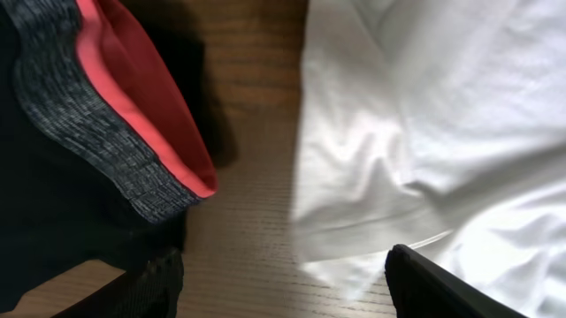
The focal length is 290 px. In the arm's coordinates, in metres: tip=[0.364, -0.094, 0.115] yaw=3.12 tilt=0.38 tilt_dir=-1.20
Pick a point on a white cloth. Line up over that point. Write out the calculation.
White cloth: at (431, 157)
Spot straight below the gripper: (308, 186)
Offset right in the image: about 0.084 m
Offset up in the image: about 0.025 m
Image right, in the arm's axes = (cos(yaw), sin(yaw)) = (cos(3.12), sin(3.12)) = (-1.000, 0.022)
Image up, in the arm's axes = (-sin(yaw), cos(yaw)) = (-0.022, -1.000)
Move = offset right * image right + offset up * image up = 0.084 * (-1.000, 0.022) + 0.025 * (-0.022, -1.000) = (-0.085, -0.023) m
Goal = tip + move = (0.364, -0.094) + (-0.085, -0.023) = (0.279, -0.117) m
Length of the move = sqrt((-0.085)^2 + (-0.023)^2) = 0.088 m
Lined up before the move (within 0.02 m)? 0.088 >= 0.02, so no
